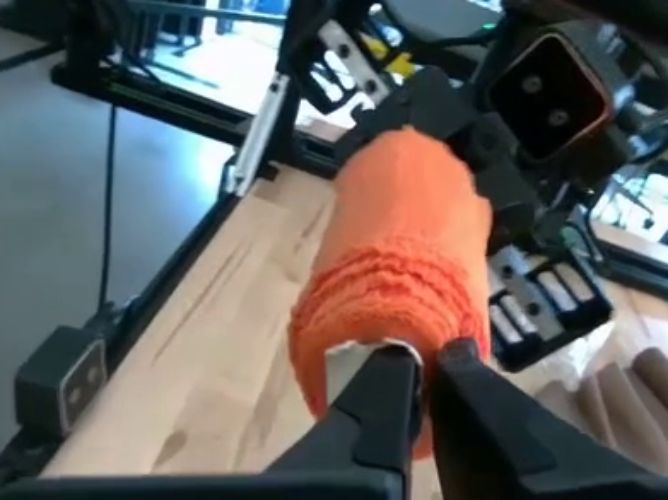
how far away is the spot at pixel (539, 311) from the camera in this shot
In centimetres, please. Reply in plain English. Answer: 23.5 cm or so.
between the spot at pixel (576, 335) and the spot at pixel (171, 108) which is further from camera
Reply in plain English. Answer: My answer is the spot at pixel (171, 108).
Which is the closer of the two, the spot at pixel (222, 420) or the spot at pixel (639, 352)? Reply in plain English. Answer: The nearer one is the spot at pixel (222, 420).
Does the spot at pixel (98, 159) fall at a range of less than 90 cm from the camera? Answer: no
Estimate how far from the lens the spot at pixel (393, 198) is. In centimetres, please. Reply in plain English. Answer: Roughly 14.2 cm.
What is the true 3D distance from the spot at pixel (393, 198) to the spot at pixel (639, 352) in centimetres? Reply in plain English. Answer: 51.0 cm
